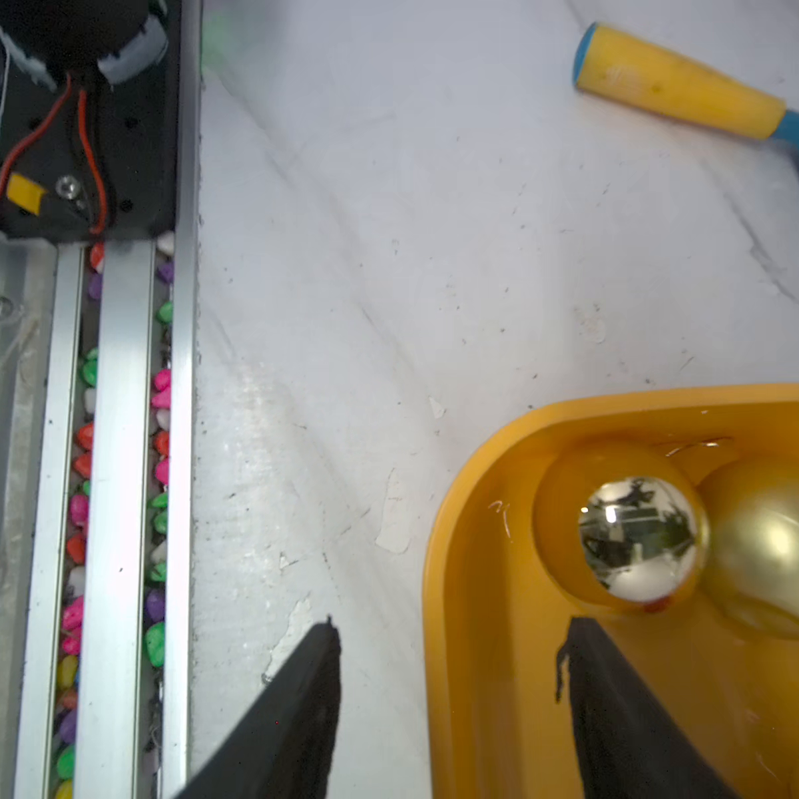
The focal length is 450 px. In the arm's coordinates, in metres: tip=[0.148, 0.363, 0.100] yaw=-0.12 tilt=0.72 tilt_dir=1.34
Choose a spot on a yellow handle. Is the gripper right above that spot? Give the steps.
Yellow handle: pixel (623, 68)
Going straight down, the gripper lands at: (442, 624)
Error right in the image ≈ 0.088 m
Error up in the image ≈ 0.221 m
Image right, in the arm's axes = (cos(yaw), sin(yaw)) = (cos(-0.12), sin(-0.12)) = (0.993, -0.120)
Image up, in the arm's axes = (-sin(yaw), cos(yaw)) = (0.120, 0.993)
Move = error right · image right + error up · image up = 0.088 · (0.993, -0.120) + 0.221 · (0.120, 0.993) = (0.114, 0.209) m
Target = tip + move = (0.148, 0.363) + (0.114, 0.209) = (0.262, 0.572) m
Distance to move = √(0.114² + 0.209²) = 0.238 m
Lined up (within 0.02 m)? 0.238 ≥ 0.02, so no
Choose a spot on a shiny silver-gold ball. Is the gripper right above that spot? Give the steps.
Shiny silver-gold ball: pixel (792, 570)
Going straight down, the gripper lands at: (442, 624)
Error right in the image ≈ 0.113 m
Error up in the image ≈ 0.011 m
Image right, in the arm's axes = (cos(yaw), sin(yaw)) = (cos(-0.12), sin(-0.12)) = (0.993, -0.120)
Image up, in the arm's axes = (-sin(yaw), cos(yaw)) = (0.120, 0.993)
Move = error right · image right + error up · image up = 0.113 · (0.993, -0.120) + 0.011 · (0.120, 0.993) = (0.114, -0.003) m
Target = tip + move = (0.148, 0.363) + (0.114, -0.003) = (0.262, 0.360) m
Distance to move = √(0.114² + (-0.003)²) = 0.114 m
Lined up (within 0.02 m)? 0.114 ≥ 0.02, so no
